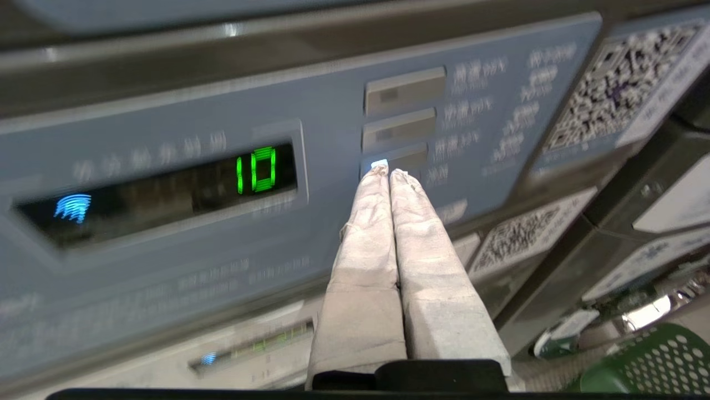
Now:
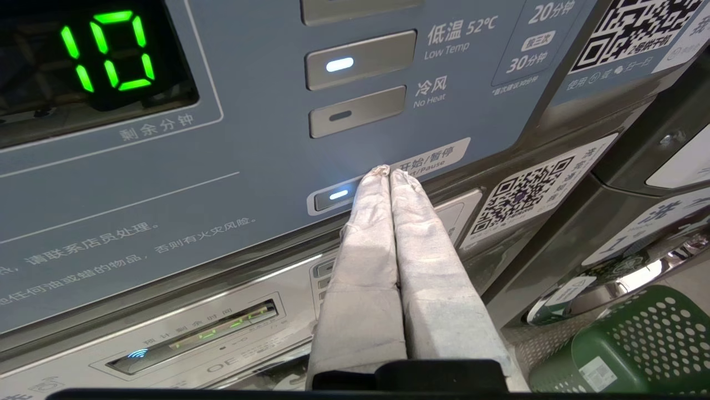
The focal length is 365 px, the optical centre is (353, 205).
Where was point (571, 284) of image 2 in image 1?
[575, 319]
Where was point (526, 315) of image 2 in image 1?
[533, 347]
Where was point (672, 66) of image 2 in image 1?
[632, 142]
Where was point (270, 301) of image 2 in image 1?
[311, 320]
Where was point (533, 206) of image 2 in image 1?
[529, 247]
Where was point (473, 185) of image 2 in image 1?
[472, 231]
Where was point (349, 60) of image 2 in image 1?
[387, 164]
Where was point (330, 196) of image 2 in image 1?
hidden
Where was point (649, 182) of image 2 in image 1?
[636, 226]
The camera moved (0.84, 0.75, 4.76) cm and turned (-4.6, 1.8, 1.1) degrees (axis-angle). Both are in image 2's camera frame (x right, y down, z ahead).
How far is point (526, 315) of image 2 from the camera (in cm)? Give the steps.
Match in image 1: (533, 347)
Lens distortion: small
With the camera's turn undone = (533, 347) rotated by (4.6, -1.8, -1.1) degrees = (517, 309)
Shift in x = 517 - 526 = -9 px, too small to triangulate
Estimated depth: about 56.1 cm
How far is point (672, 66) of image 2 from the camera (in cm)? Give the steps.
Match in image 1: (632, 142)
Lens distortion: small
With the camera's turn undone = (632, 142) rotated by (4.6, -1.8, -1.1) degrees = (617, 108)
Shift in x = 617 - 672 = -55 px
Pixels from centre = 617 - 353 = 264 px
Depth = (focal length * move right - pixels from centre * move ahead) / shift = (365 * 0.84 - 264 * 4.76) / (-55) = (306.6 - 1256.64) / (-55) = -950.04 / (-55) = 17.3 cm
